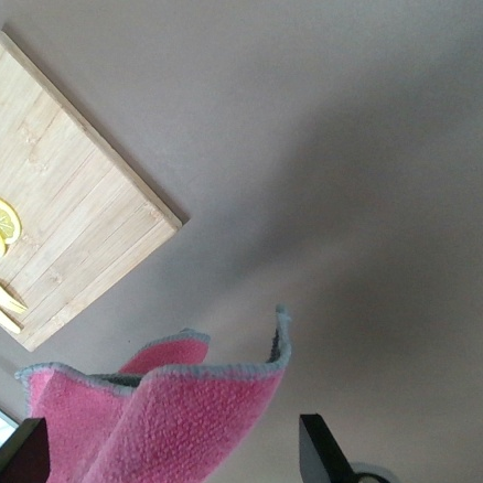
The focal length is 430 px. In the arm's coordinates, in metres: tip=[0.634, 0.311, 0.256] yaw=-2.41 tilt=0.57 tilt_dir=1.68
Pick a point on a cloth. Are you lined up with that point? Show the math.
Cloth: at (146, 442)
Spot straight below the gripper: (175, 421)
Error right in the image ≈ -0.008 m
Error up in the image ≈ -0.003 m
Image right, in the arm's axes = (cos(yaw), sin(yaw)) = (cos(-2.41), sin(-2.41)) = (-0.744, -0.668)
Image up, in the arm's axes = (-sin(yaw), cos(yaw)) = (0.668, -0.744)
Move = error right × image right + error up × image up = -0.008 × (-0.744, -0.668) + (-0.003) × (0.668, -0.744) = (0.004, 0.008) m
Goal = tip + move = (0.634, 0.311) + (0.004, 0.008) = (0.638, 0.319) m
Length of the move = √(0.004² + 0.008²) = 0.009 m
Lined up (within 0.02 m)? 0.009 < 0.02, so yes
